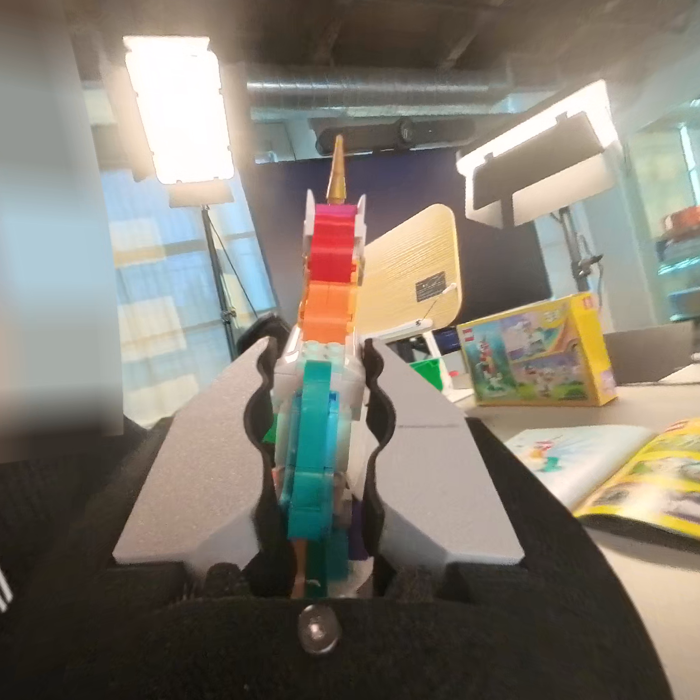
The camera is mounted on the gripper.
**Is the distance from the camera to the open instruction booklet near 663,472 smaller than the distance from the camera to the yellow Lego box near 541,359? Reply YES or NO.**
YES.

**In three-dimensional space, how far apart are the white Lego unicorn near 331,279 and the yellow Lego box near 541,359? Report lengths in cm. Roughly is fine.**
Approximately 47 centimeters.

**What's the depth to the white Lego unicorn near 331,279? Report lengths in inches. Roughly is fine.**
It's 6 inches away.

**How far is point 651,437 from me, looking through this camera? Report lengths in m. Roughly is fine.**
Depth: 0.35 meters.

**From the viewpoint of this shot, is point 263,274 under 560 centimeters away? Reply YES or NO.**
YES.

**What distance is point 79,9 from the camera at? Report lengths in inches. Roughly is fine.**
Estimated at 79 inches.

